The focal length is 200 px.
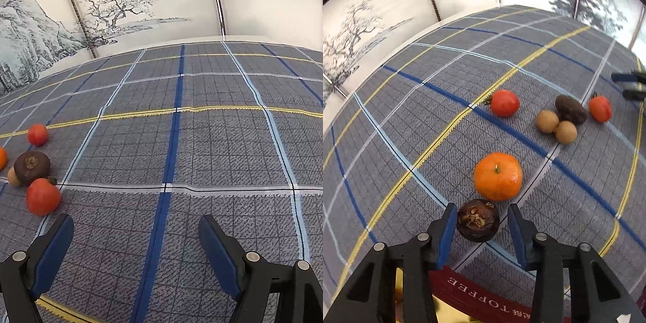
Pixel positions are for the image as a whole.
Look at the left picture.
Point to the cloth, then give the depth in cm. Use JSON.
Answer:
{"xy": [229, 155], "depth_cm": 16.3}

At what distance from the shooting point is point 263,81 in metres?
0.245

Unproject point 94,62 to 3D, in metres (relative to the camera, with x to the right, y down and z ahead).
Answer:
(-0.188, -0.290, 0.493)

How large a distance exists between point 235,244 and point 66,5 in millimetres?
819

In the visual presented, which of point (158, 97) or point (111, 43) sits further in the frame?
point (111, 43)

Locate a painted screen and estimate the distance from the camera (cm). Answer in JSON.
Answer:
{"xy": [103, 12], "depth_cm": 52.4}

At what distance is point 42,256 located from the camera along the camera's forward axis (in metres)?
0.063

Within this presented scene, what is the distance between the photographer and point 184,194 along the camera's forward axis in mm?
144

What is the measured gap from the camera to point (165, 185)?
153mm

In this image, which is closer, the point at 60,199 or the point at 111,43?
the point at 60,199

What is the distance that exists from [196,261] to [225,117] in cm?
14.8

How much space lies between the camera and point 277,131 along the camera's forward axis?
0.562ft

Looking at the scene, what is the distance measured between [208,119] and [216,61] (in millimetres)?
195

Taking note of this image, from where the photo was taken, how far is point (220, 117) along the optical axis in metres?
0.200

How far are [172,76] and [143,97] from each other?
0.244 feet

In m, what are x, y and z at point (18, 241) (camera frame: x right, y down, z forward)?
(-0.129, 0.075, 0.134)

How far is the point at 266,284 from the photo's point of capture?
0.054 metres

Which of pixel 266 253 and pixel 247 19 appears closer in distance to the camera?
pixel 266 253

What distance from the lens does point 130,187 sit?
159 mm
